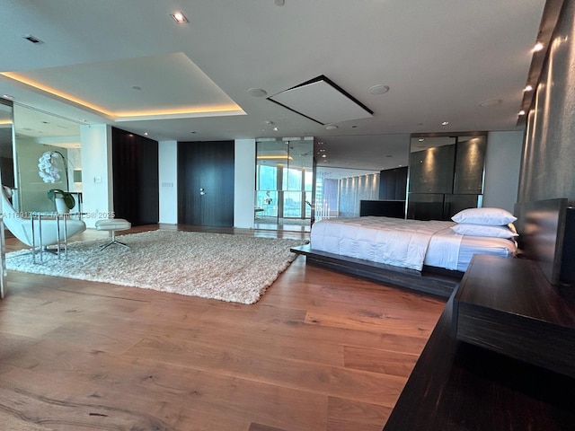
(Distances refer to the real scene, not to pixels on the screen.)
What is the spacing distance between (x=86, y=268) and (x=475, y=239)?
405cm

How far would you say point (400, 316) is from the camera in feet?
6.32

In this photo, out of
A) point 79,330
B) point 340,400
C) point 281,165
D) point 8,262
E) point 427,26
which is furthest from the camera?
point 281,165

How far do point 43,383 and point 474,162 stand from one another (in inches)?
290

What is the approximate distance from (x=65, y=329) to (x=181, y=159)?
6548 millimetres

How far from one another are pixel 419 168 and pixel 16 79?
25.5 ft

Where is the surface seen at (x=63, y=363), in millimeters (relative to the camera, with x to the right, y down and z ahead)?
(-1183, 780, 1308)

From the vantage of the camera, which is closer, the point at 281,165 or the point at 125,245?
the point at 125,245

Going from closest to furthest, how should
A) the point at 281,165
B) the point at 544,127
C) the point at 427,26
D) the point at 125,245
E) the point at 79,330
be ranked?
the point at 79,330 → the point at 427,26 → the point at 544,127 → the point at 125,245 → the point at 281,165

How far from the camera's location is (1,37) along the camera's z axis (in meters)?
2.56

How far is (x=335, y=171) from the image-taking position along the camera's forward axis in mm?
13039

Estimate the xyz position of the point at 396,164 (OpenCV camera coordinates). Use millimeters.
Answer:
(4723, -2196, 10719)

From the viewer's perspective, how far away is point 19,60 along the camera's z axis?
302 cm

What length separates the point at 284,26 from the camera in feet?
7.22

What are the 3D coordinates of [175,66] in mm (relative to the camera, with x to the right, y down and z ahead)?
(-1546, -2055, 3424)

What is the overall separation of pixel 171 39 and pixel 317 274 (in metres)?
2.89

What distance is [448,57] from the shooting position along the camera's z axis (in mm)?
2613

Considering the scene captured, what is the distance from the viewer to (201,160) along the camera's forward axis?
7.33 m

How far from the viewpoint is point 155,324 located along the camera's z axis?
172 cm

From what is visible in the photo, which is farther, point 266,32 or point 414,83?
point 414,83

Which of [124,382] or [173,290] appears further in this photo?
[173,290]

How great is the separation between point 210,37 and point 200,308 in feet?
8.11

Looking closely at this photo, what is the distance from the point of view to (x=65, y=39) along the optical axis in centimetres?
257
